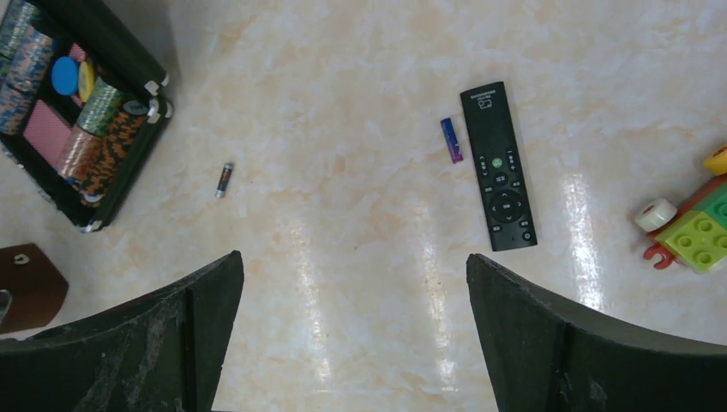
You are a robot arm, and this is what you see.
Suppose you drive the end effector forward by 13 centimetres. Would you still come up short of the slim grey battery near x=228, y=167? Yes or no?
Yes
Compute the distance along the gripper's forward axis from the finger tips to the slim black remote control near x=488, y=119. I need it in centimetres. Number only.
19.8
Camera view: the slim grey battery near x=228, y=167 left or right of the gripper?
left
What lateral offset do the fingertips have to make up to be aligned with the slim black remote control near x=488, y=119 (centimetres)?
11.8 right
